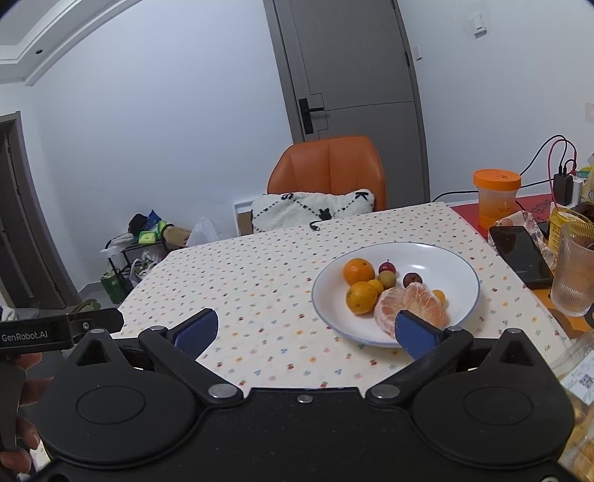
the spot at pixel [258, 145] ↔ the spot at pixel [283, 10] distance (feet): 3
farther item, the spot at pixel [283, 10] vs the spot at pixel [131, 208]: spot at pixel [131, 208]
sensor-to-spot at pixel [371, 59] distance (feet): 5
the spot at pixel [245, 149] camera depth (feet): 6
3D distance between the spot at pixel [245, 149] and the spot at pixel [399, 157] (feet): 3
distance camera to the spot at pixel [399, 157] (feet): 6
farther object (the spot at pixel [258, 145] | the spot at pixel [276, 223]): spot at pixel [258, 145]
